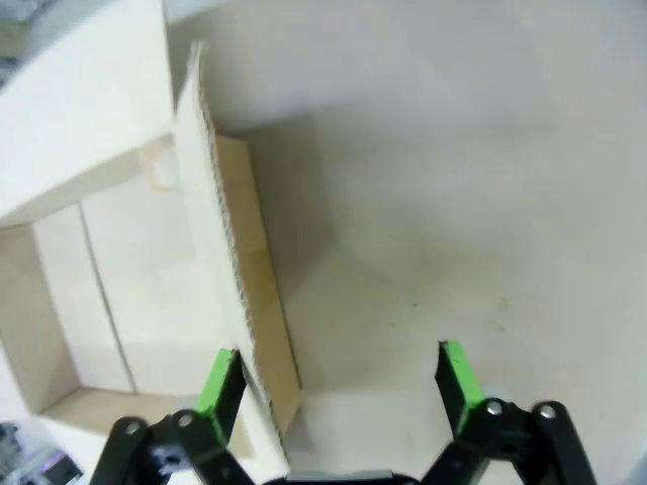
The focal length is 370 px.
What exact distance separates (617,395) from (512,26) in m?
0.38

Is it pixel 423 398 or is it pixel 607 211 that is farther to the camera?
pixel 423 398

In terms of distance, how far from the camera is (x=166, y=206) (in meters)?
0.33

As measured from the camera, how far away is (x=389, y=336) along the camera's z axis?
31.2 cm

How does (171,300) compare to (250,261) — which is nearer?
(250,261)

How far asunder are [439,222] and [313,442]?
0.26 metres

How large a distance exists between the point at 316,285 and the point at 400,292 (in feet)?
0.24

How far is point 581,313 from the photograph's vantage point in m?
0.27

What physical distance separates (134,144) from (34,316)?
0.34 m

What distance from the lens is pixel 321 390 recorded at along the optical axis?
0.34 m

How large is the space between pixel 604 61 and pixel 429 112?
181 millimetres

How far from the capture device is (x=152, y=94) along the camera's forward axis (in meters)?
0.21

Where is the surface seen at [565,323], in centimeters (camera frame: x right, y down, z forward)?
(21.7, 6.5, 27.5)

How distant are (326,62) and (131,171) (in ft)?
0.65

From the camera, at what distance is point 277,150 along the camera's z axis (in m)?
0.30

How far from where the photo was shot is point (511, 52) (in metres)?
0.24

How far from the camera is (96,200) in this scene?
350 millimetres

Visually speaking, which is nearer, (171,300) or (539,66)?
(539,66)

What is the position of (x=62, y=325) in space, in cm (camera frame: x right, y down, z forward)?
(-36.7, 10.5, 41.2)

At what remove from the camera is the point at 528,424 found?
0.09 metres

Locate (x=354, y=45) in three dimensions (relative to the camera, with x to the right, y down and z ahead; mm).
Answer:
(25, -170, 269)
